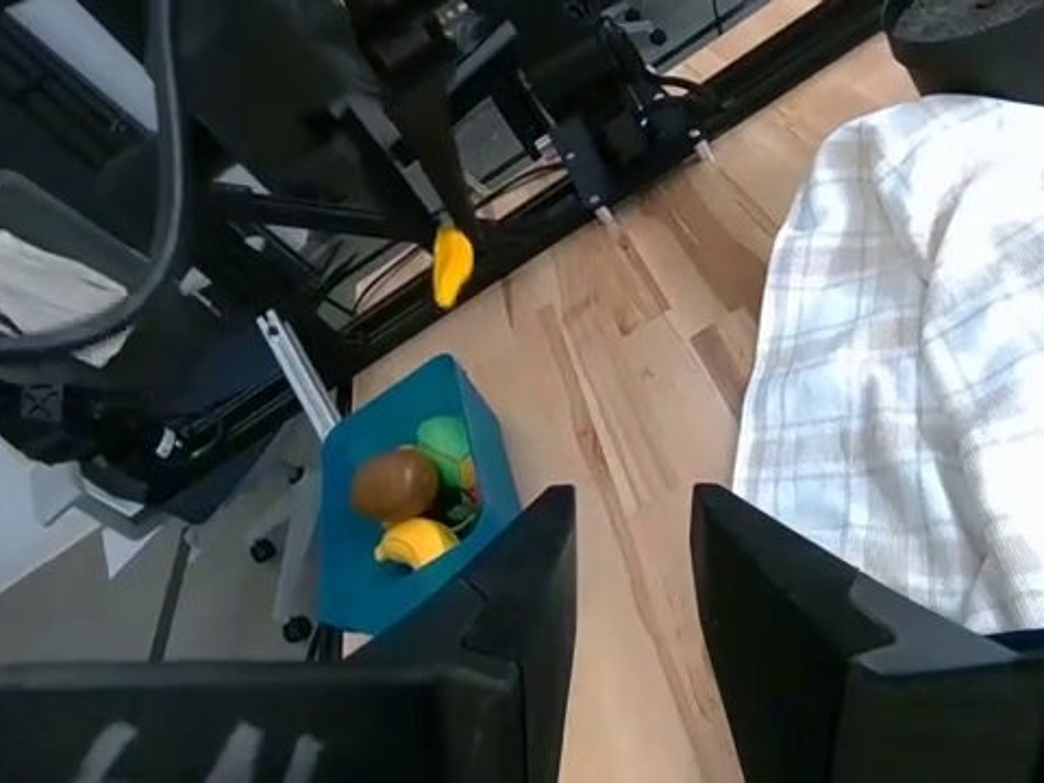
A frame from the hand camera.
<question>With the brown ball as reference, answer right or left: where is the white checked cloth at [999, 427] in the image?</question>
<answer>Right</answer>
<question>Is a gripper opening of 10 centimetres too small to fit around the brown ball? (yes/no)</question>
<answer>No</answer>
